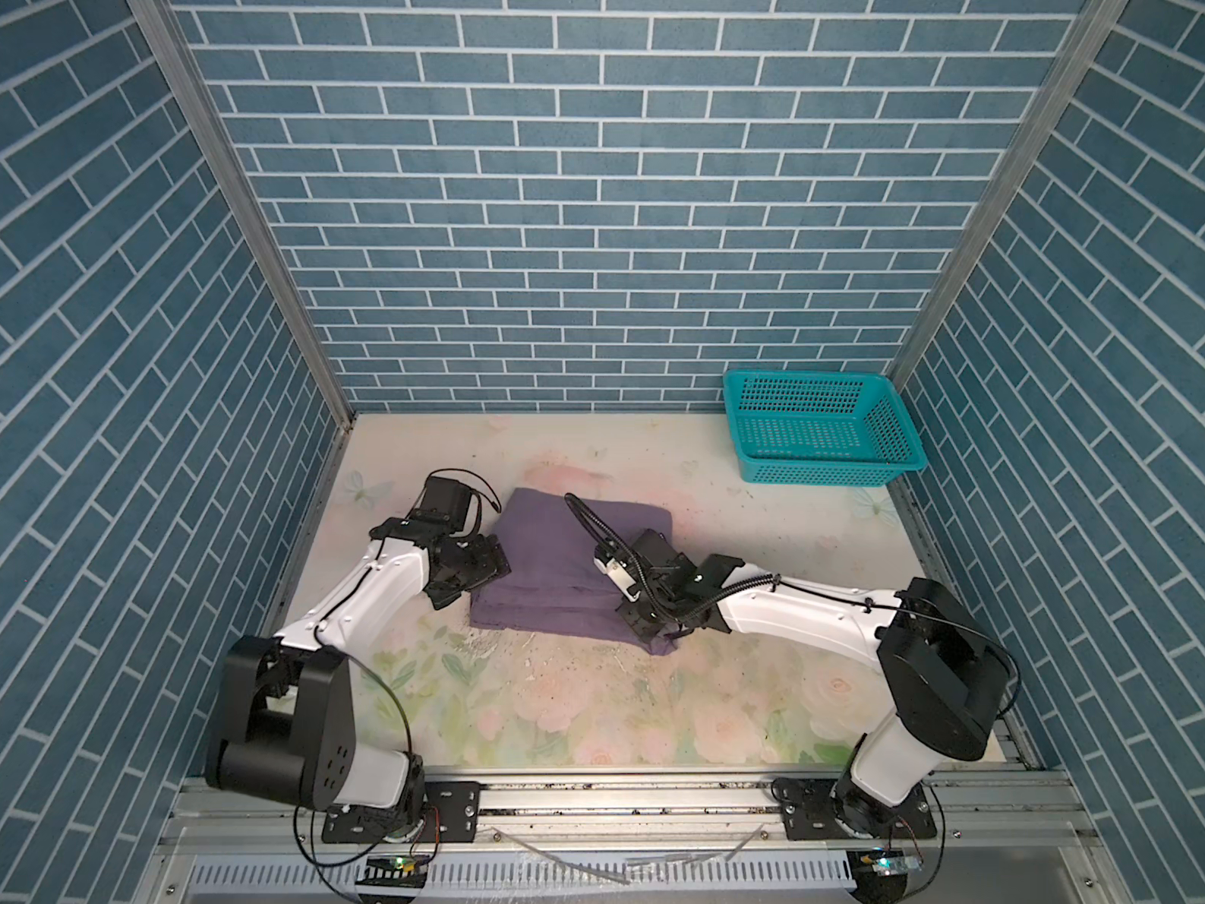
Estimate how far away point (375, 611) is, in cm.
52.7
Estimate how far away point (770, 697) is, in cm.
85.7
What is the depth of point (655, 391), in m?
1.23
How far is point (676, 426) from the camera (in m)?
1.22
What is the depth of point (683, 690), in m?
0.86
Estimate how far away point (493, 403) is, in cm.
125.5
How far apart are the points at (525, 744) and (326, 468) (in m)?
0.73
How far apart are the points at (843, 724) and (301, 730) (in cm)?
74.8
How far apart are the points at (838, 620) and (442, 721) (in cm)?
60.1
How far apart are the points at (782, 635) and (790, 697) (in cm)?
35.4
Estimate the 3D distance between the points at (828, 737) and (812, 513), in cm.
41.1
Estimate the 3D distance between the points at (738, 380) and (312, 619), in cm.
93.4
